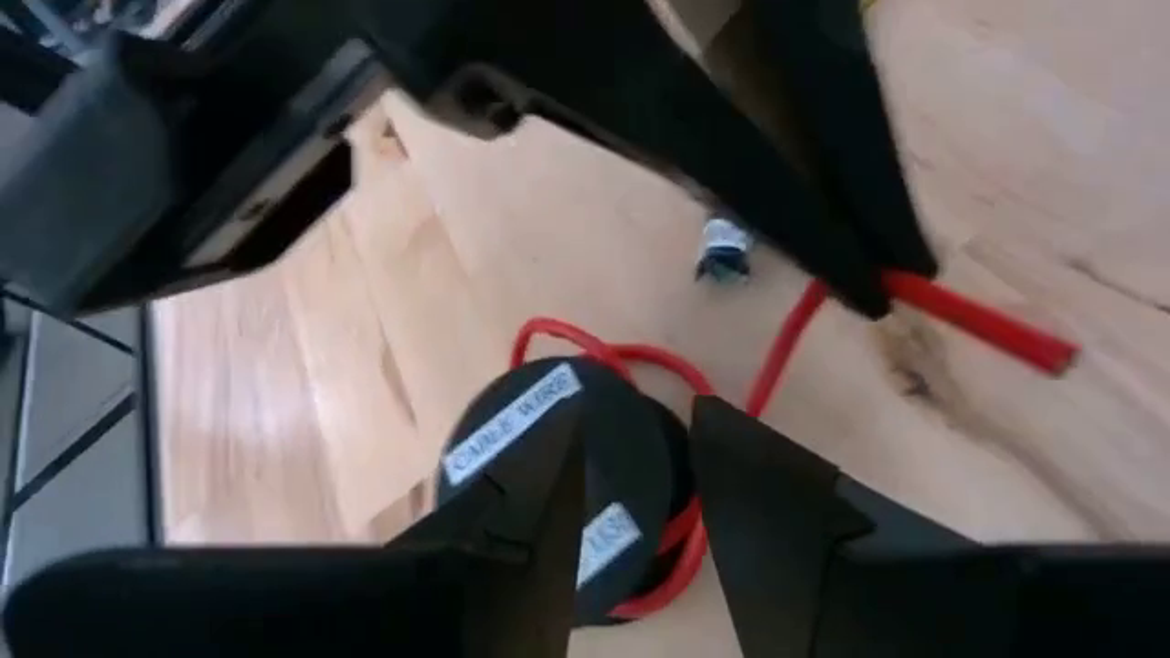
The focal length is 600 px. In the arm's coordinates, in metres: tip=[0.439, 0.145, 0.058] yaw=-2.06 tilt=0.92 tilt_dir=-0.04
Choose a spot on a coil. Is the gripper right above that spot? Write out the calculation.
Coil: at (618, 439)
Going straight down, the gripper lands at: (738, 482)
Gap right in the picture ≈ -0.016 m
Gap up in the picture ≈ 0.005 m
Picture right, in the arm's axes = (cos(yaw), sin(yaw)) = (cos(-2.06), sin(-2.06)) = (-0.470, -0.883)
Picture up, in the arm's axes = (-sin(yaw), cos(yaw)) = (0.883, -0.470)
Move = gap right × picture right + gap up × picture up = -0.016 × (-0.470, -0.883) + 0.005 × (0.883, -0.470) = (0.012, 0.012) m
Goal = tip + move = (0.439, 0.145) + (0.012, 0.012) = (0.451, 0.157) m
Distance to move = √(0.012² + 0.012²) = 0.017 m
Lined up (within 0.02 m)? 0.017 < 0.02, so yes
